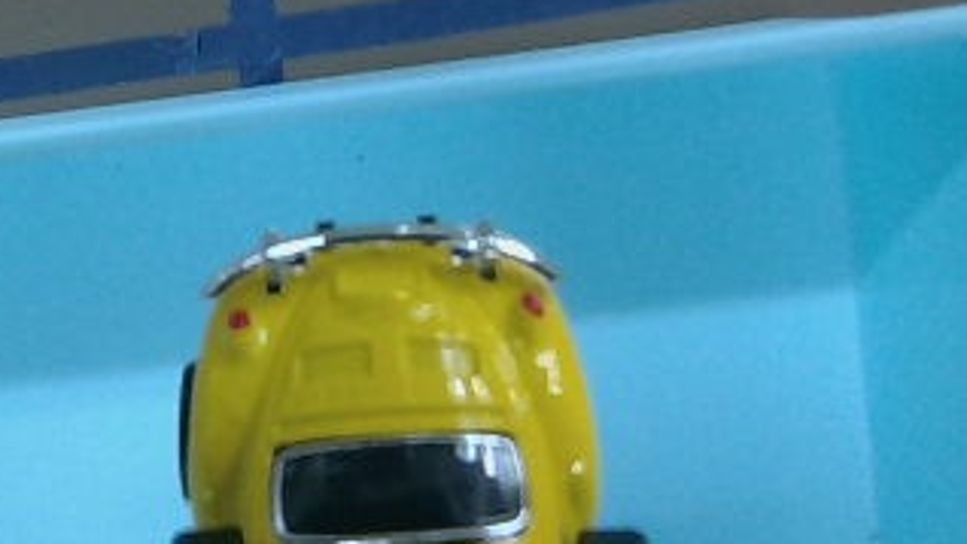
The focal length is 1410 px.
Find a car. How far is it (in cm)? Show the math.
Position in the image: (393, 426)
Endpoints: (196, 527), (591, 527)
Apparent span = 591 - 196 = 395 px
Physical span ≈ 4.5 cm
Depth = focal length · physical span / apparent span = 1410 · 4.5 / 395 = 16.1 cm
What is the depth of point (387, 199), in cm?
31.1
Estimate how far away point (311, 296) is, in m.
0.162
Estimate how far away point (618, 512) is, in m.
0.316
